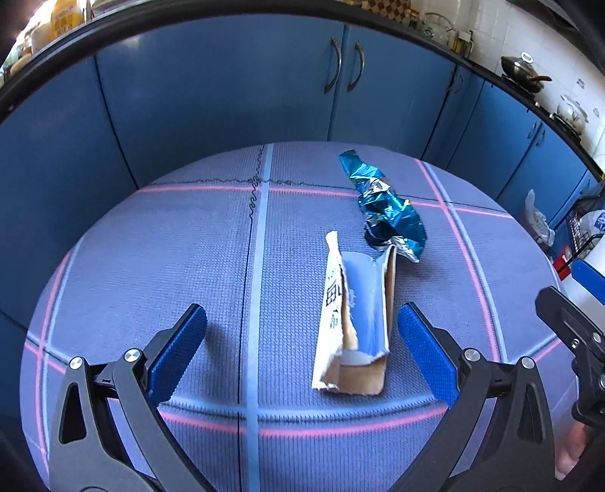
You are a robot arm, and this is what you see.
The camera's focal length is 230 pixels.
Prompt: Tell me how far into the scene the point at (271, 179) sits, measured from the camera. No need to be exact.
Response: It's 184 mm away.

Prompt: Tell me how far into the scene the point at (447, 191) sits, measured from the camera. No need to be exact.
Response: It's 203 mm away.

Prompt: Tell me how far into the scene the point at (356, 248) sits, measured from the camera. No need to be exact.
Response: It's 153 mm away.

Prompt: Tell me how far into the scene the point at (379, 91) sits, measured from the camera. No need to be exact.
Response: It's 440 mm away.

